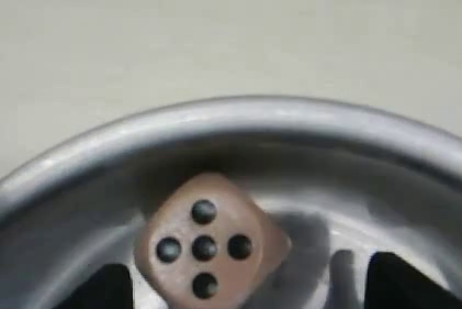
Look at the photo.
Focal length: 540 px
Input: Teleop here, how wide is the die so I can set the jaws? Reply in plain English.
Output: 2.8cm wide.
Input: Along the viewing direction, how far away is the die? Reply in plain English.
Output: Approximately 12.2cm.
